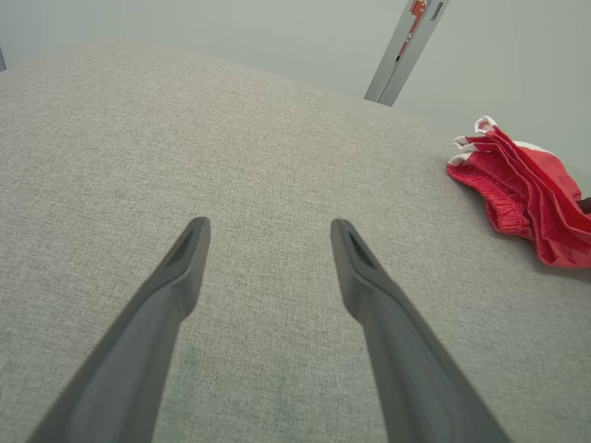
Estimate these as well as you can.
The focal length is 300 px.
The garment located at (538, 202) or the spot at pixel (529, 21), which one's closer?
The garment located at (538, 202) is nearer.
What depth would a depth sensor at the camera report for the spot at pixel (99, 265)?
6.1 inches.
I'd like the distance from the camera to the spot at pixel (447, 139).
16.0 inches or so.
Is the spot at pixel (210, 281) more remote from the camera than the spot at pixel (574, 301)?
Nope.
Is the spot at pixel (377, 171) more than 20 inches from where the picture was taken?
Nope.
